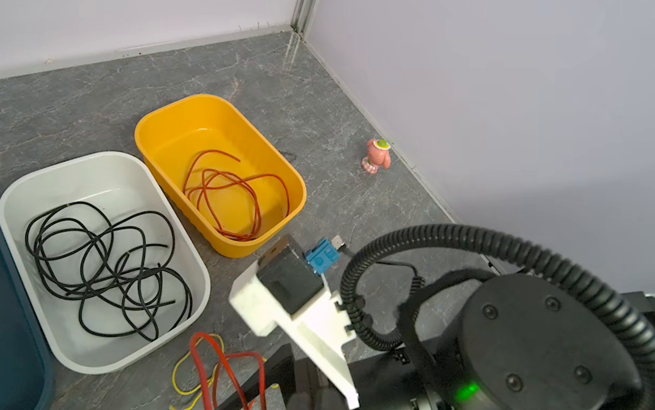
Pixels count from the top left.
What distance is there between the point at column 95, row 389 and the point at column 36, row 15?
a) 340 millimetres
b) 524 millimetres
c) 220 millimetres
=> b)
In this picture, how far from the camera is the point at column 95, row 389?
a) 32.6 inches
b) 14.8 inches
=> b)
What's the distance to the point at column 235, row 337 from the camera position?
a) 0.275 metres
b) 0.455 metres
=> b)
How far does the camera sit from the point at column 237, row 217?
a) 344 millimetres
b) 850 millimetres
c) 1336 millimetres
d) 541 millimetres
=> d)
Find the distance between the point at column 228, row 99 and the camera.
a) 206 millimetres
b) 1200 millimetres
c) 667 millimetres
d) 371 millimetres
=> c)
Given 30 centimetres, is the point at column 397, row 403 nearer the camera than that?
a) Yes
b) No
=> a)
